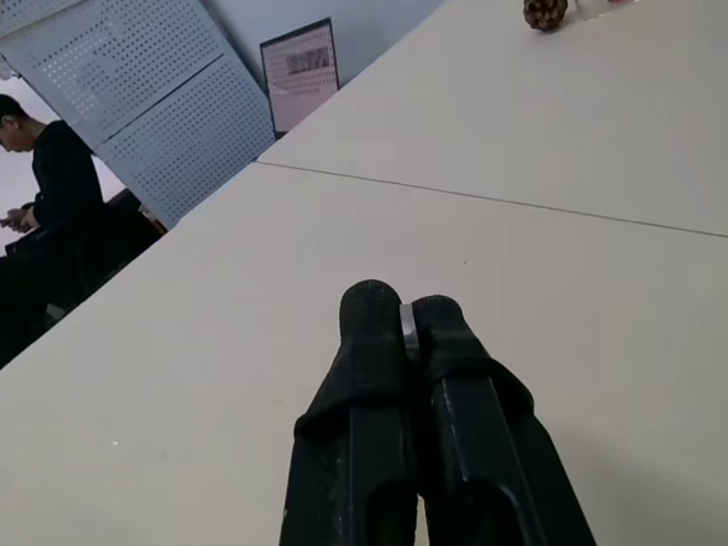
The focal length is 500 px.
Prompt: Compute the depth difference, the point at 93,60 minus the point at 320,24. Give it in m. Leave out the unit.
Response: 0.339

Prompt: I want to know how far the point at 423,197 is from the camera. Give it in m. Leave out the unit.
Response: 0.355

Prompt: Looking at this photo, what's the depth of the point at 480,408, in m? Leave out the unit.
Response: 0.065

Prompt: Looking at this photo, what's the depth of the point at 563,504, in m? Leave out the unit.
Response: 0.059

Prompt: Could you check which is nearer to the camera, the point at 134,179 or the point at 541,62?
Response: point at 541,62

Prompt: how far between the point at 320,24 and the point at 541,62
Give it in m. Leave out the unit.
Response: 0.630

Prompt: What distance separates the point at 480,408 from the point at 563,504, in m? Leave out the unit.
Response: 0.014

